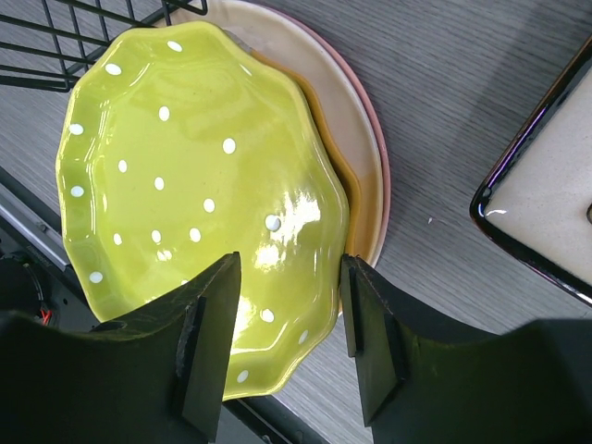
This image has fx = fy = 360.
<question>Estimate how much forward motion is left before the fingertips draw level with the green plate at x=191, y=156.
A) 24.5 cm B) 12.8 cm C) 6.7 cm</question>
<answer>C</answer>
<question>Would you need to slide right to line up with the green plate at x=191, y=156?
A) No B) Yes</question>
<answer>A</answer>
